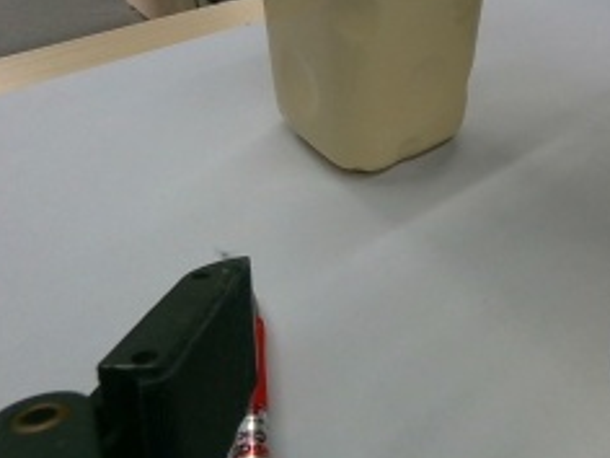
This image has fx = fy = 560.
ok so the spot at pixel (x=94, y=164) and the spot at pixel (x=582, y=368), which one is further away from the camera in this shot

spot at pixel (x=94, y=164)

ok so the spot at pixel (x=559, y=386) and the spot at pixel (x=94, y=192), which one is further away from the camera in this shot

spot at pixel (x=94, y=192)

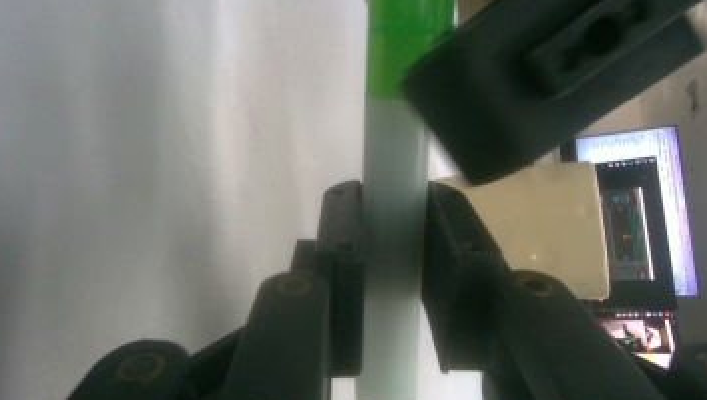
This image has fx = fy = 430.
ok so the spot at pixel (x=86, y=128) and the spot at pixel (x=198, y=239), which one is further away from the camera in this shot

spot at pixel (x=198, y=239)

ok so the spot at pixel (x=486, y=142) and the spot at pixel (x=102, y=237), which one is further away from the camera in this shot

spot at pixel (x=102, y=237)

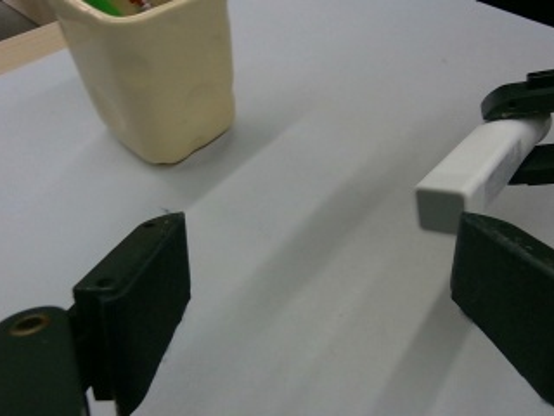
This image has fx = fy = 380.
ok so the spot at pixel (x=0, y=198) and the spot at pixel (x=312, y=91), which one is further away from the camera in this shot

spot at pixel (x=312, y=91)

ok so the spot at pixel (x=257, y=375) and the spot at pixel (x=26, y=170), which one is further away from the camera in this shot

spot at pixel (x=26, y=170)

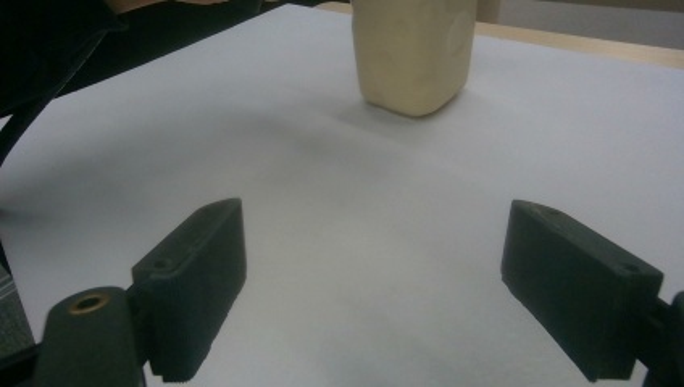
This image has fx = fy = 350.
ok so the spot at pixel (x=452, y=184) and the spot at pixel (x=665, y=295), which one is further away from the camera in this shot

spot at pixel (x=452, y=184)

ok so the spot at pixel (x=450, y=74) and the spot at pixel (x=504, y=355), which one is further away from the camera in this shot

spot at pixel (x=450, y=74)

